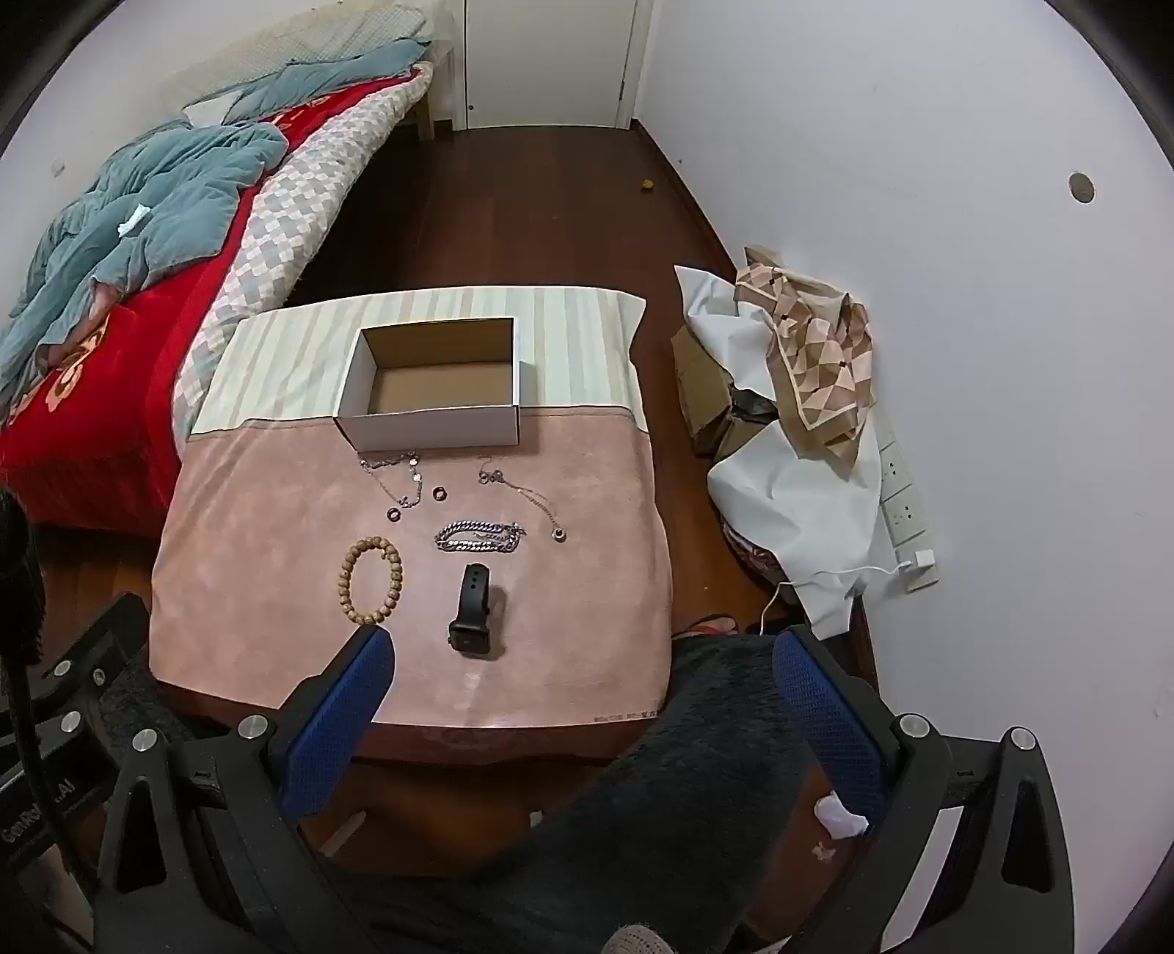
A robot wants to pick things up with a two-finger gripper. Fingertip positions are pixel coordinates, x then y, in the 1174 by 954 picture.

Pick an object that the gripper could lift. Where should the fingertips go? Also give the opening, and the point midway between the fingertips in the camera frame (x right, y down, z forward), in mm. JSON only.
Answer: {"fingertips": [[449, 610], [502, 613]], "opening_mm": 46, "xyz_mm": [-93, 97, 374]}

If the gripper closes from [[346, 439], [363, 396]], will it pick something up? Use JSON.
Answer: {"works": false, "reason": "slips"}

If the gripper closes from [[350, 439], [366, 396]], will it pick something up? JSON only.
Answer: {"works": false, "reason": "slips"}

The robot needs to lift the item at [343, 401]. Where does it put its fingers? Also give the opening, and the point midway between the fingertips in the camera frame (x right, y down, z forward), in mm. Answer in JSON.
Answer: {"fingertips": [[495, 374], [537, 370]], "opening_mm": 44, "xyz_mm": [-70, -132, 455]}

